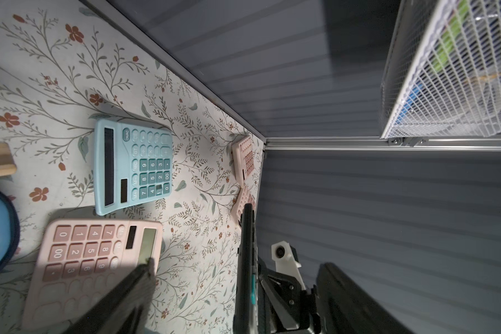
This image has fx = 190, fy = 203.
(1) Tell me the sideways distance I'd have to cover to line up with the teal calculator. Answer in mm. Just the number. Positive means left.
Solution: +157
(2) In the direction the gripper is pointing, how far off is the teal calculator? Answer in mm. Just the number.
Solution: 195
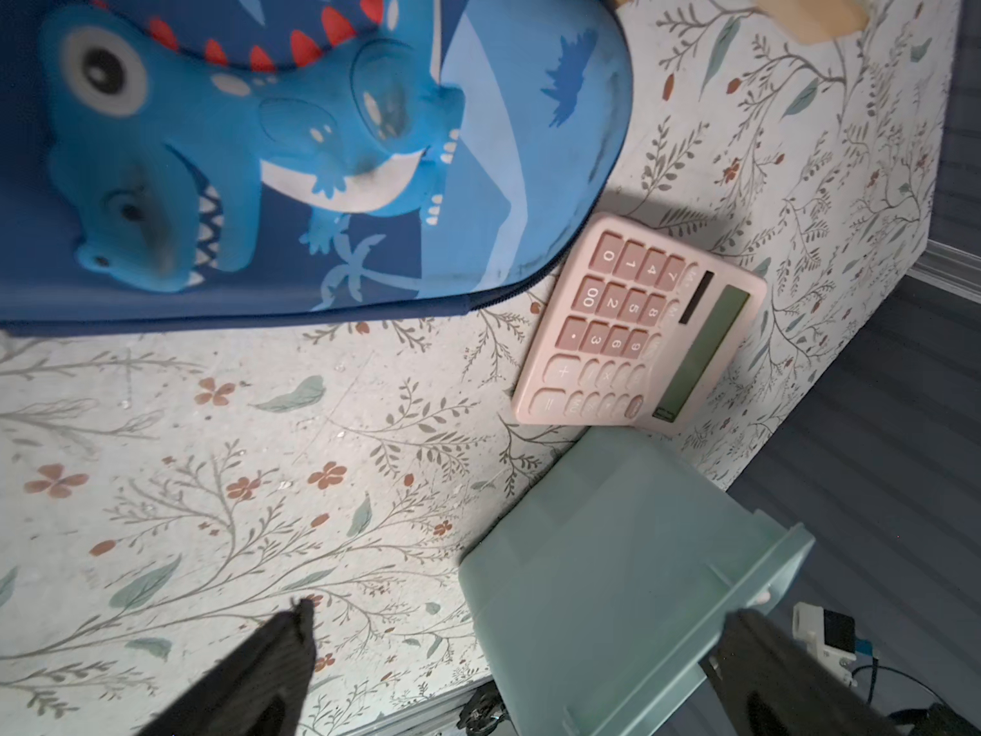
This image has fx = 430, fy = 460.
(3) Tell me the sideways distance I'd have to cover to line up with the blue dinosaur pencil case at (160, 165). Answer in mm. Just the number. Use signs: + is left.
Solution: +72
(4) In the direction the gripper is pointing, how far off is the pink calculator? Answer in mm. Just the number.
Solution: 183
